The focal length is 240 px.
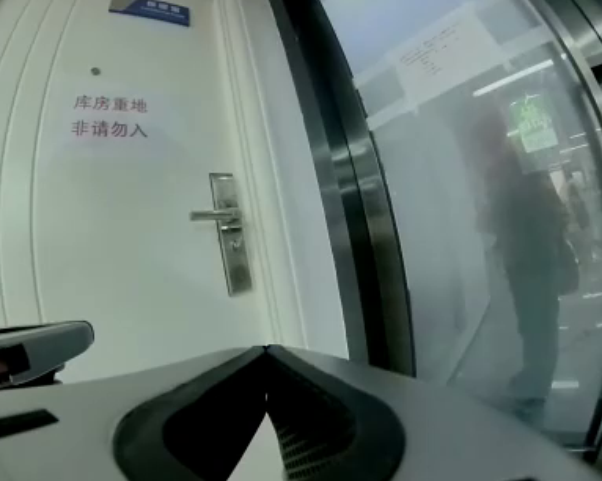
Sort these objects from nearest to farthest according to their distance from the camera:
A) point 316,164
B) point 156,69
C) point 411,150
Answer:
point 156,69 < point 411,150 < point 316,164

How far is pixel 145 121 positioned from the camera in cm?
48.0

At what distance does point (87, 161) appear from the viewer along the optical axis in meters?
0.381

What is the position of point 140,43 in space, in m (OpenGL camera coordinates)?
(-0.454, 0.587, -0.470)

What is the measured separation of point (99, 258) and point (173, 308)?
19.8 cm

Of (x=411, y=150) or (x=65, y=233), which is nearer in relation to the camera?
(x=65, y=233)

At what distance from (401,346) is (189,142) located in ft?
3.058

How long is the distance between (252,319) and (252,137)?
52.4 centimetres

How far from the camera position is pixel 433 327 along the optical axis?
70.0 cm

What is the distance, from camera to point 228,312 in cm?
57.5

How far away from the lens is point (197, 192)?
560 mm

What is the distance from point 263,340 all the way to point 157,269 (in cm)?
34.4

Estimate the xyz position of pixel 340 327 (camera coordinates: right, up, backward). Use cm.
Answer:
(13.4, -29.0, -76.9)

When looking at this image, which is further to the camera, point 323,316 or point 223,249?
point 323,316

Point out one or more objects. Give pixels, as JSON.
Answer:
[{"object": "blue sign", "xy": [151, 10]}]

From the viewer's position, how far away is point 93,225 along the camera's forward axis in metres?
0.385

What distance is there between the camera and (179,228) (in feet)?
1.709

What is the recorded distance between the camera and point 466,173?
58.2cm
